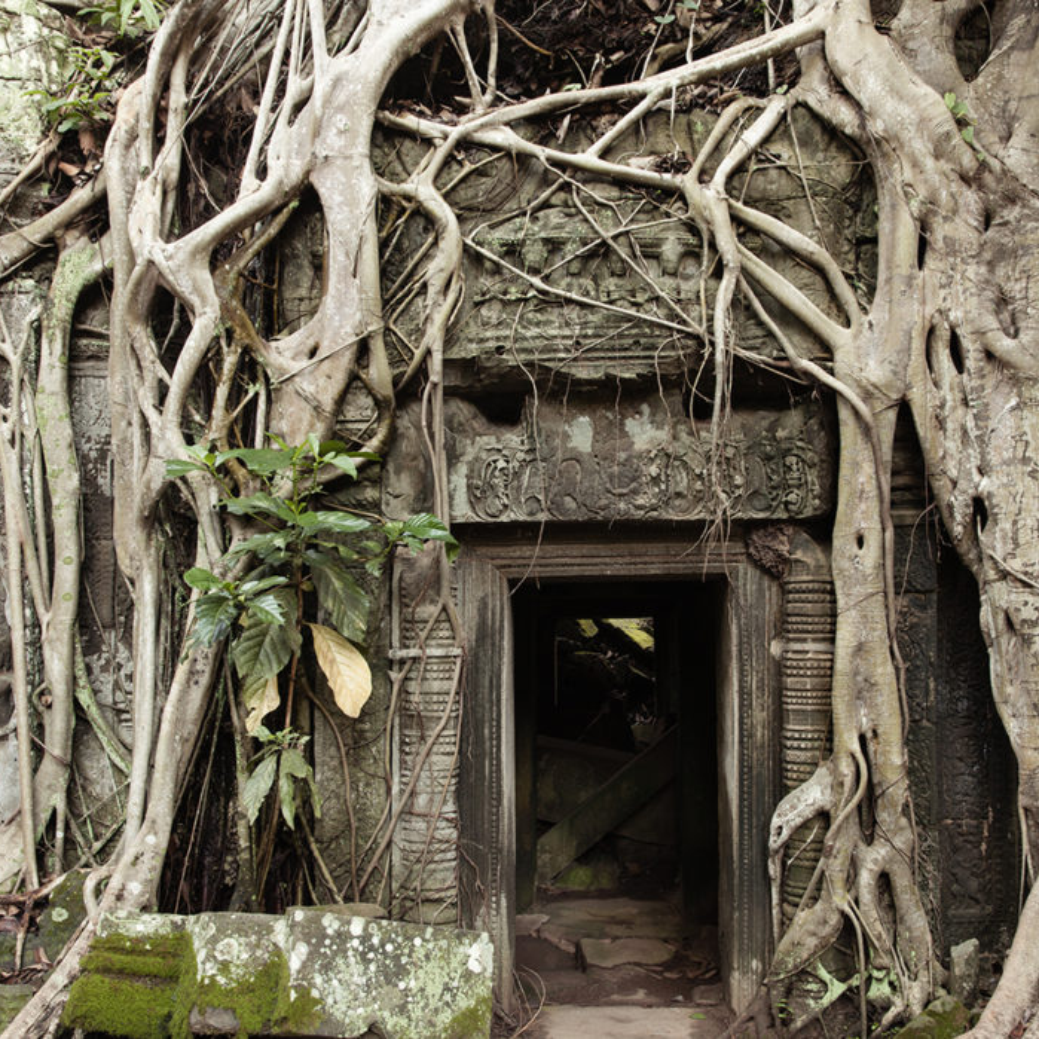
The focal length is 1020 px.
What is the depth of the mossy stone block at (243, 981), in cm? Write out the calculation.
Endpoints: (237, 913), (237, 1034)
Actual span ≈ 28.7 cm
Apparent span = 1034 - 913 = 121 px
Distance from the camera = focal length * actual span / apparent span = 1020 * 28.7 / 121 = 241.9 cm
